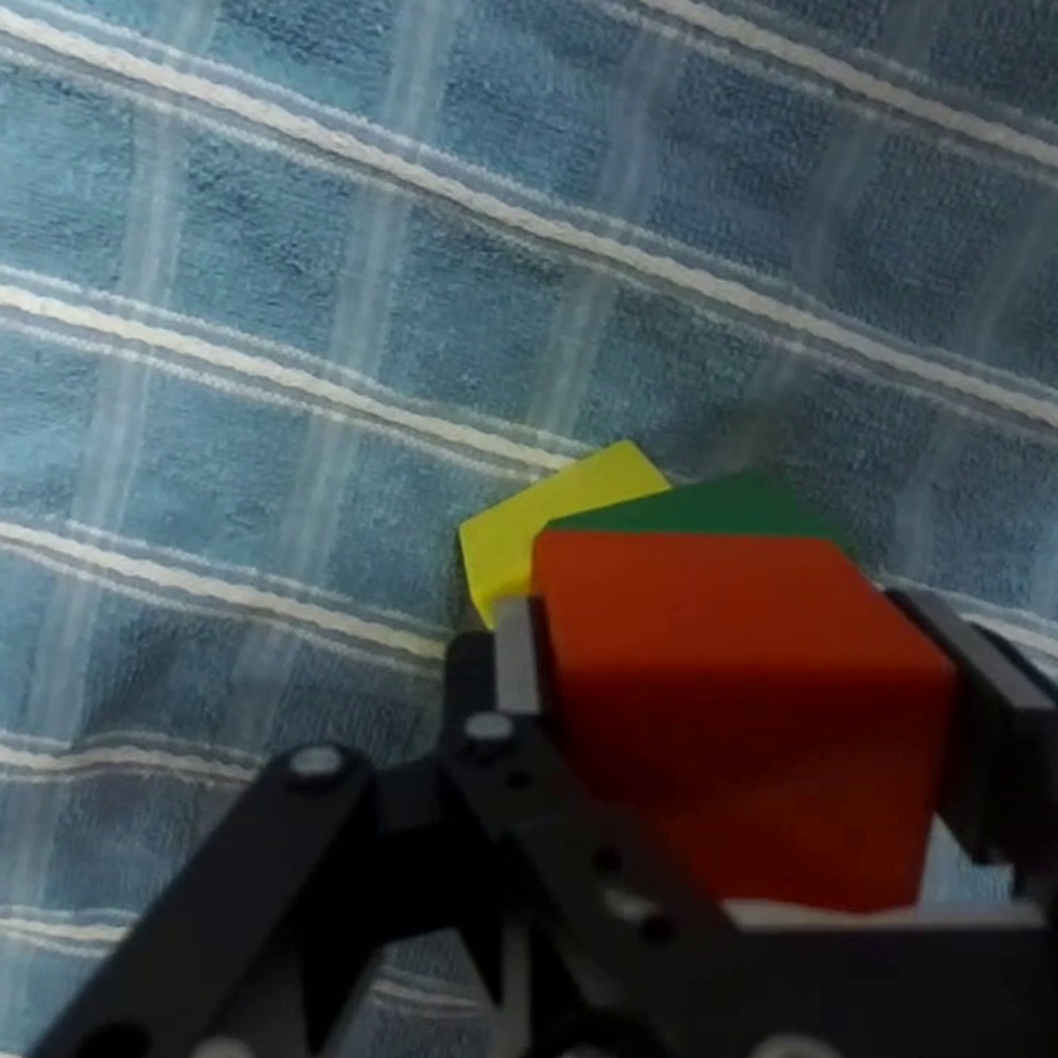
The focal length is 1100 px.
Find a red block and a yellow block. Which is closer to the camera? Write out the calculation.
Red block: at (750, 683), depth ≈ 13.7 cm
Yellow block: at (492, 549), depth ≈ 26.3 cm
Comparison: 13.7 < 26.3
Closer to the camera: red block
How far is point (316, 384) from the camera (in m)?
0.27
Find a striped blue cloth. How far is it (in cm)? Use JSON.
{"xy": [63, 279], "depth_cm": 25.3}
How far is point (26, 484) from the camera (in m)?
0.27
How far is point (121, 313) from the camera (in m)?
0.26
